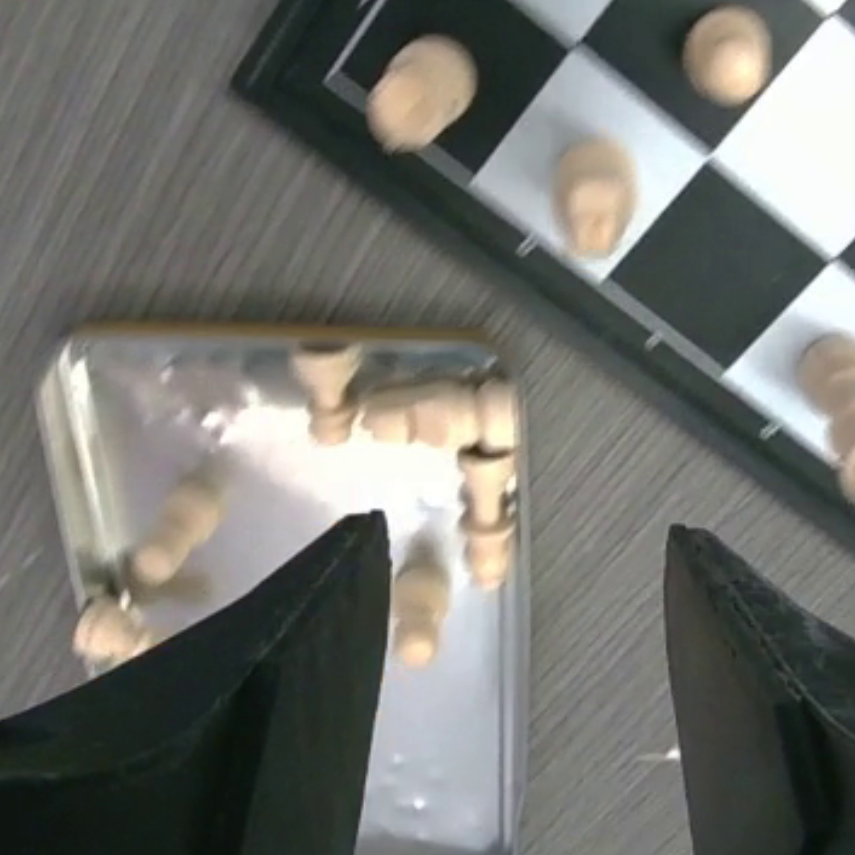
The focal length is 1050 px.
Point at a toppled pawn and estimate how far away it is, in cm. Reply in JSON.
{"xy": [422, 95], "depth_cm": 18.6}
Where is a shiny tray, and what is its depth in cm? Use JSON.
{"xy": [173, 403], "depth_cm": 27.0}
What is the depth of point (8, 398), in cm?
27.1
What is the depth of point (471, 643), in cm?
29.9
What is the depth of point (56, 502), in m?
0.283
